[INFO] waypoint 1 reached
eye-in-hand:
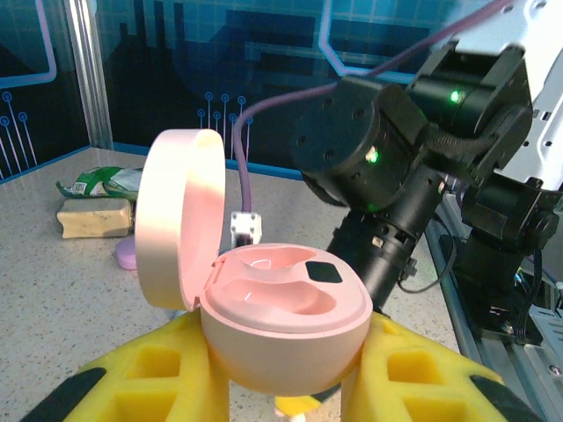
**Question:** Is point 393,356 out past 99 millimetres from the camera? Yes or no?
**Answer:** No.

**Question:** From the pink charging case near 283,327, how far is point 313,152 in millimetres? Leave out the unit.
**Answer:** 143

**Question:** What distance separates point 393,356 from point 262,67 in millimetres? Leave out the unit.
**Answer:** 696

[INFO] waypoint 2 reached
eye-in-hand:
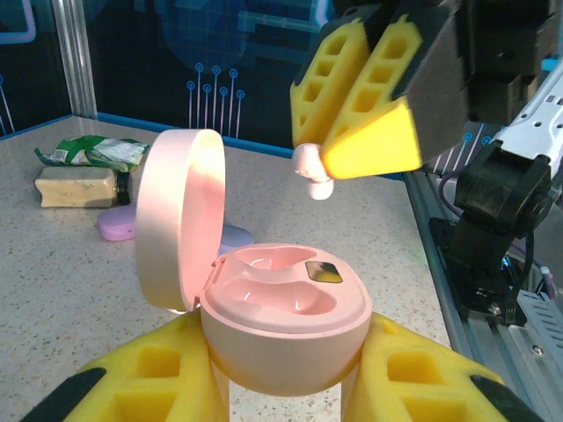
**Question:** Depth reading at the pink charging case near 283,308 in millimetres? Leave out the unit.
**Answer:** 72

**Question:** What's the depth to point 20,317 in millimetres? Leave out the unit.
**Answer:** 290

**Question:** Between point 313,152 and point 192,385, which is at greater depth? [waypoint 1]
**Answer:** point 313,152

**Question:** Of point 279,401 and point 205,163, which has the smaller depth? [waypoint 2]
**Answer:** point 205,163

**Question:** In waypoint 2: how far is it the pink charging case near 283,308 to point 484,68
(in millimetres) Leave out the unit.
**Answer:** 142

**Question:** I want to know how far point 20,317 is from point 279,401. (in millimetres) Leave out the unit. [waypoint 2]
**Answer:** 230

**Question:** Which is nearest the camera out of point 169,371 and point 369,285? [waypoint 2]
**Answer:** point 169,371

